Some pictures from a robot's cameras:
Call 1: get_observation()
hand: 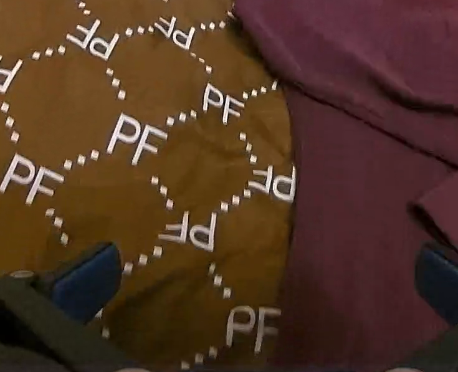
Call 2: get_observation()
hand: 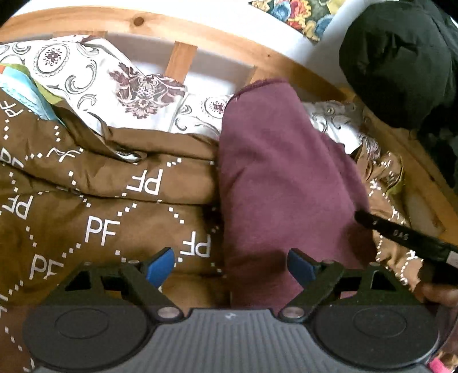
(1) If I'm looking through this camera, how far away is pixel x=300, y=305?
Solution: Approximately 6.3cm.
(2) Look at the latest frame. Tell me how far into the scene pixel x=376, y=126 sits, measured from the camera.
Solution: Approximately 45.6cm.
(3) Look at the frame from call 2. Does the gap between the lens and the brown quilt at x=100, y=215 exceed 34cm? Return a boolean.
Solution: False
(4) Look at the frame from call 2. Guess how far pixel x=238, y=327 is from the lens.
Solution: Approximately 5.3cm.
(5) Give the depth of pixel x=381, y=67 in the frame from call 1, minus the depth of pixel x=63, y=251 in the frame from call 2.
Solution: 17.6cm.
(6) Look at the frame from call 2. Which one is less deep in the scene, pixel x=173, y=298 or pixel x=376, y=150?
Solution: Pixel x=173, y=298.
